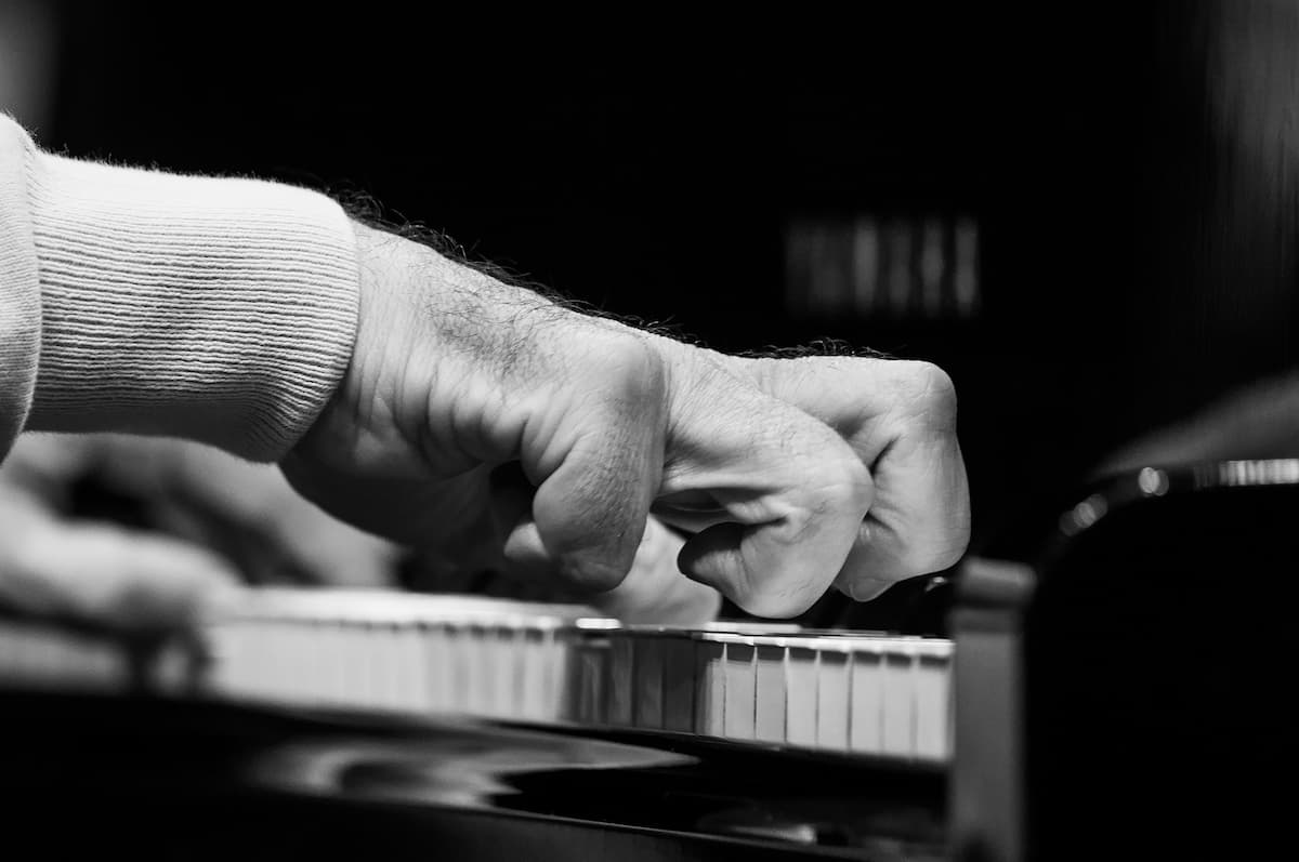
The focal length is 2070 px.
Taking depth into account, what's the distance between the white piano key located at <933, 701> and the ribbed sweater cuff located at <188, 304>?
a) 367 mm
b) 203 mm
b

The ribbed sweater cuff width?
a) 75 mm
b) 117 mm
a

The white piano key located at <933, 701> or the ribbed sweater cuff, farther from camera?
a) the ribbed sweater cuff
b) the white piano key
a

